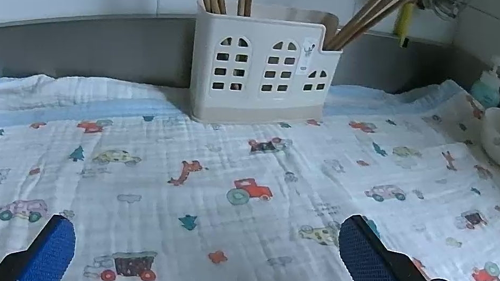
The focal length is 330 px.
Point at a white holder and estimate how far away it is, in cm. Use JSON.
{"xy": [261, 67], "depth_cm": 38.7}
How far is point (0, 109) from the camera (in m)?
0.39
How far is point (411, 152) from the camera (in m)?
0.40
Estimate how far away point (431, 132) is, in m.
0.45
